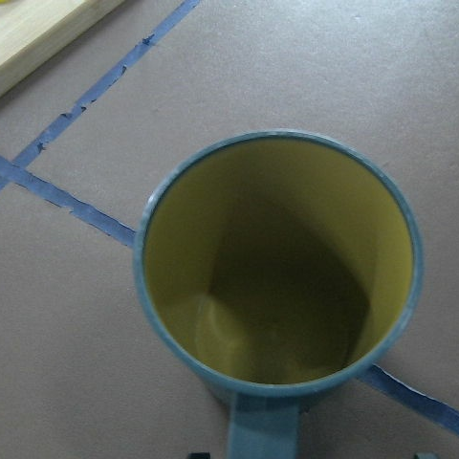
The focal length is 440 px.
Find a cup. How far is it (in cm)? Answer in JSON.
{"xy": [278, 253], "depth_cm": 20.8}
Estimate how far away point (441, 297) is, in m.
0.224
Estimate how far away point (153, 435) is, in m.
0.189
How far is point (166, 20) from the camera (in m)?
0.318
